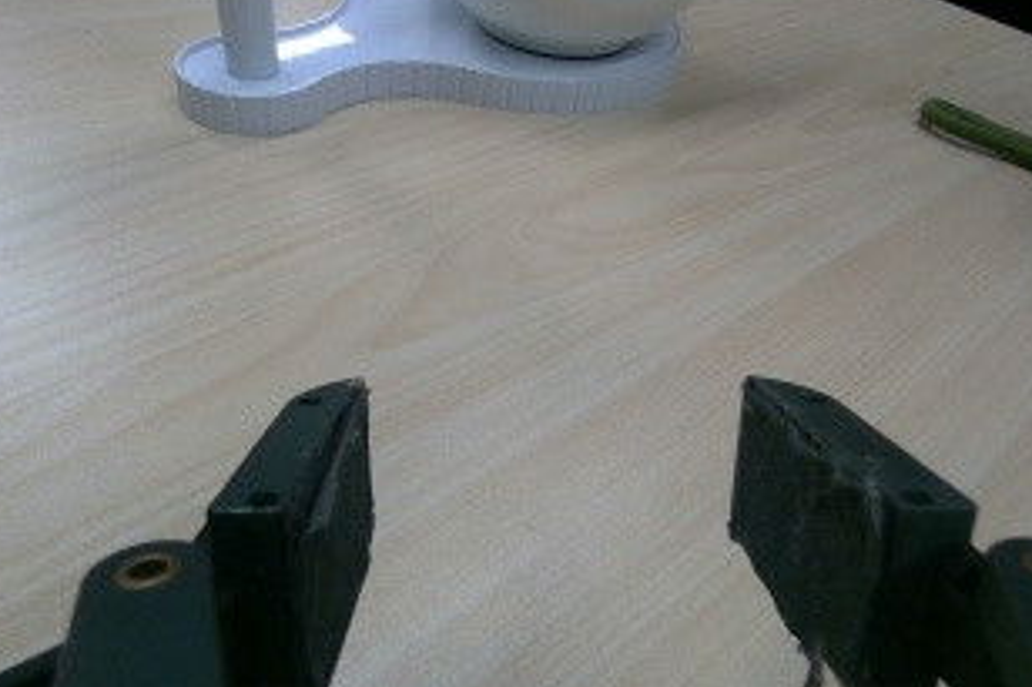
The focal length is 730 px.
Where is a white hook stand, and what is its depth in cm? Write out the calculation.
Position in the image: (400, 45)
Endpoints: (175, 56), (675, 56)
Apparent size = 675 - 175 = 500 px
Real size ≈ 21.7 cm
Depth = focal length * real size / apparent size = 730 * 21.7 / 500 = 31.7 cm
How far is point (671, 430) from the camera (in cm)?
19.7
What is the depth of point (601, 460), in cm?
18.7
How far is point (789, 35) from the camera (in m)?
0.42
